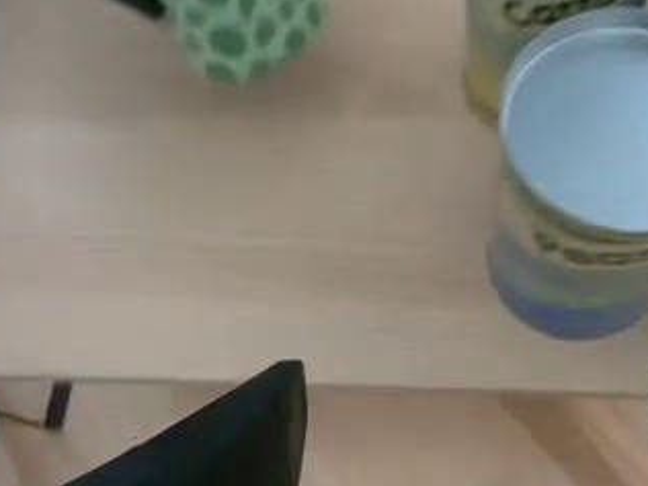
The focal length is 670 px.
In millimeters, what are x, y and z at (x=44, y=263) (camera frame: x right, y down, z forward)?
(-115, 9, 299)

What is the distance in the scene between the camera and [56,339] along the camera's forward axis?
284 millimetres

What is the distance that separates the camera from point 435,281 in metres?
0.264

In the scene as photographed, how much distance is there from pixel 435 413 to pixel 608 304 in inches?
7.75

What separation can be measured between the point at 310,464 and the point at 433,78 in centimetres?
22.6

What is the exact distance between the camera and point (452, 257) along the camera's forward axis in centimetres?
26.7

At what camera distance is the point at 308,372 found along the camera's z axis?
25.9cm

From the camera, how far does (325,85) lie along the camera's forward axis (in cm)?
30.9

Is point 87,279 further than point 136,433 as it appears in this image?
No

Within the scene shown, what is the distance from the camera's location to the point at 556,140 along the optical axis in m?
0.168

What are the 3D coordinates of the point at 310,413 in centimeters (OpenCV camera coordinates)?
(-0.7, 10.1, 39.5)

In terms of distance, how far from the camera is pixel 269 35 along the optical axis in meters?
0.259

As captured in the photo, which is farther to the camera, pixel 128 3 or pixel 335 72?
pixel 335 72

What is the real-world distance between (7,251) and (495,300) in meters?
0.207

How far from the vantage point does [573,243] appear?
170 mm

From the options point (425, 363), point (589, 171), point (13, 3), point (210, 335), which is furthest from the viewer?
point (13, 3)

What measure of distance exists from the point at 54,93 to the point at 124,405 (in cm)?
19.0

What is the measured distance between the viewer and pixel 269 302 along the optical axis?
274 mm

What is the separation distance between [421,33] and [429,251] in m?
0.110

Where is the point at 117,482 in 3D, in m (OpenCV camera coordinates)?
(-0.020, 0.024, 0.068)

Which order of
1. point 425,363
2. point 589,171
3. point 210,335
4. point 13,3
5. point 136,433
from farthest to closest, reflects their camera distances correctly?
1. point 136,433
2. point 13,3
3. point 210,335
4. point 425,363
5. point 589,171

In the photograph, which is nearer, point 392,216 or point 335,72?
point 392,216

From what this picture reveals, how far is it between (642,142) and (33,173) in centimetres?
26.0
